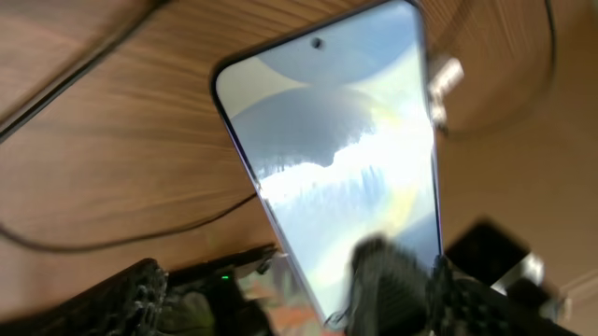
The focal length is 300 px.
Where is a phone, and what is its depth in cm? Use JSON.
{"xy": [320, 96], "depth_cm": 9.9}
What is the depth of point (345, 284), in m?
0.145
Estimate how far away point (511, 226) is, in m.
0.736
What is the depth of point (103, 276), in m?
0.388
